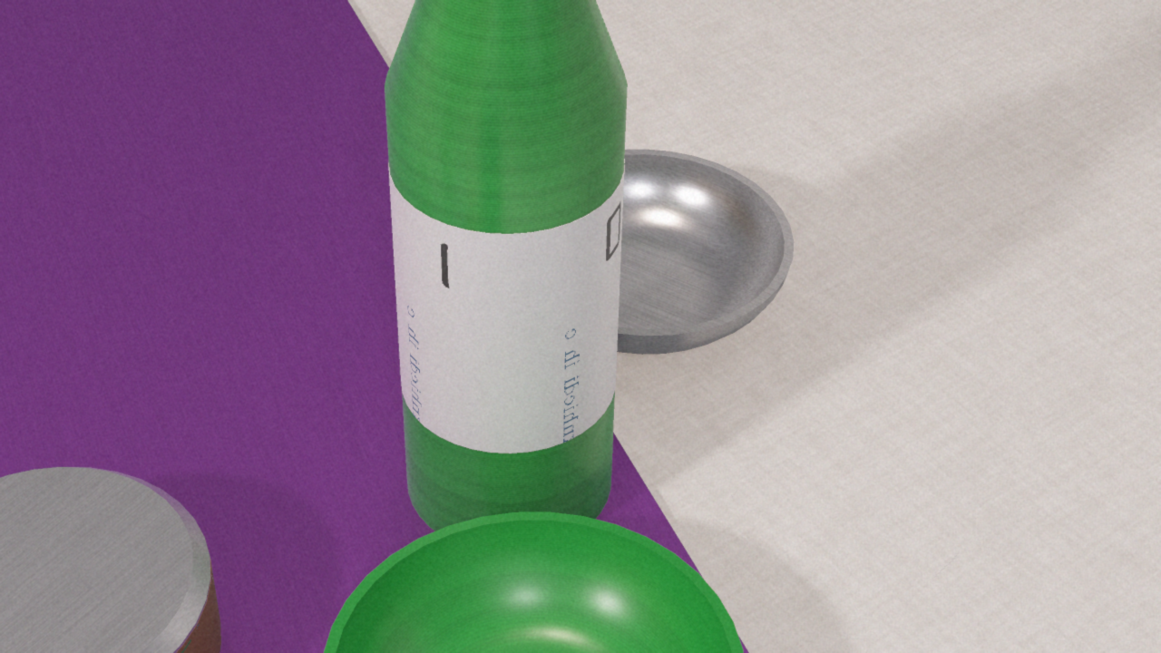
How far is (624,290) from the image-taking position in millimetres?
631

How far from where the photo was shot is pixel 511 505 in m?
0.537

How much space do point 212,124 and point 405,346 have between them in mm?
216

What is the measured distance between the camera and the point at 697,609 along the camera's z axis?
505mm

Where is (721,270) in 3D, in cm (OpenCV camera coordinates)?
(4.6, -1.8, 63.9)

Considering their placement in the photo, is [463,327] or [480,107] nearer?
[480,107]

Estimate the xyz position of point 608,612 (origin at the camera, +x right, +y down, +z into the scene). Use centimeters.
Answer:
(0.7, 7.6, 52.1)

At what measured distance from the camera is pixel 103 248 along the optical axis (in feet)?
2.129

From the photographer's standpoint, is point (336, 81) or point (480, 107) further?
point (336, 81)

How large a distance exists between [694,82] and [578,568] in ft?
0.875

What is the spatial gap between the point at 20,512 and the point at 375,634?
0.324ft

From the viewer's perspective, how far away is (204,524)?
0.556 metres

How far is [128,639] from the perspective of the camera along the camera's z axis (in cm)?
47.9

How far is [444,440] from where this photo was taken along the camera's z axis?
0.528 metres

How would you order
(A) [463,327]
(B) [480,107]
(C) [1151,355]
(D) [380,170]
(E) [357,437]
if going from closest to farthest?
(B) [480,107], (A) [463,327], (E) [357,437], (C) [1151,355], (D) [380,170]

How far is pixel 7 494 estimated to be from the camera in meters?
0.516

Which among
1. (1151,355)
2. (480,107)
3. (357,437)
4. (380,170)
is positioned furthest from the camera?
(380,170)

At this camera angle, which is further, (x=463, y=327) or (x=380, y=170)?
(x=380, y=170)

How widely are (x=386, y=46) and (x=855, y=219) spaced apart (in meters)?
0.199

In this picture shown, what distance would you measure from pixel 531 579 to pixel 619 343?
9.3 centimetres

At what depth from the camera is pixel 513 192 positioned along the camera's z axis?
0.466 m

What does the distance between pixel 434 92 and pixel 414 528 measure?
15.0cm

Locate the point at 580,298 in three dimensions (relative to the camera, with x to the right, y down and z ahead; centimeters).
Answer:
(0.0, -0.7, 49.7)
